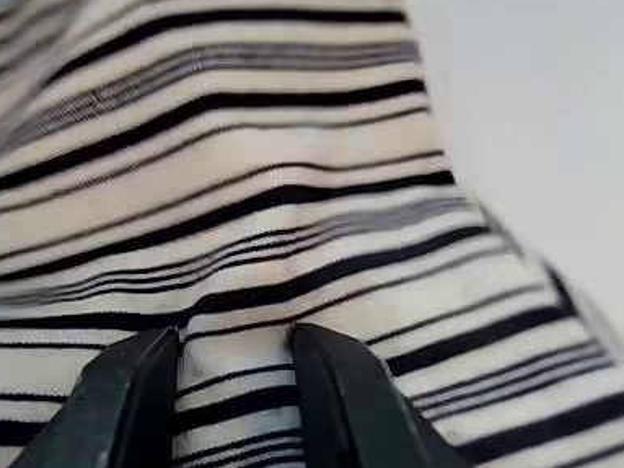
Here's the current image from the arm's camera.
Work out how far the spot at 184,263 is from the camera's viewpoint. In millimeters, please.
about 106 mm
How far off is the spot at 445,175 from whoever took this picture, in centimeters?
about 12.8 cm
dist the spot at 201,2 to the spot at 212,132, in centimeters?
about 3.2 cm
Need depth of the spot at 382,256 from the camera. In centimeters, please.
about 10.9 cm
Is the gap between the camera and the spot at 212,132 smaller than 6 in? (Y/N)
Y
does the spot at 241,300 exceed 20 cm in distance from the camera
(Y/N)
N
